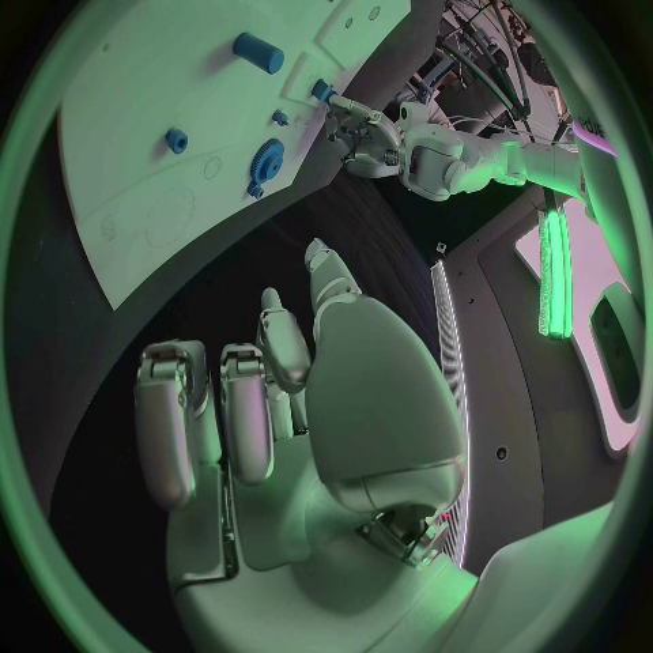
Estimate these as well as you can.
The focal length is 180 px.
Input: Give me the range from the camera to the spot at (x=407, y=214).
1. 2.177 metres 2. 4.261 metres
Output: 1.
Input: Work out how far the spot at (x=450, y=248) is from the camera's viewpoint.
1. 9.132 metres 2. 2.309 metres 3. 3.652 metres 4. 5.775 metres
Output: 2.
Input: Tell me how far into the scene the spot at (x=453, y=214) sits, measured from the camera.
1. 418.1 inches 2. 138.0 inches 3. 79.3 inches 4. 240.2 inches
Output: 3.
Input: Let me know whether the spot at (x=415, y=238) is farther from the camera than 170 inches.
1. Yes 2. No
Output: 2.
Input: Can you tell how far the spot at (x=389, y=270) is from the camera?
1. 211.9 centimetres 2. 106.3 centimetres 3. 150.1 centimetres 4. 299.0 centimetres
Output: 3.
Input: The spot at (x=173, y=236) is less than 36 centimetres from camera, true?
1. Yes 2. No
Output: 1.
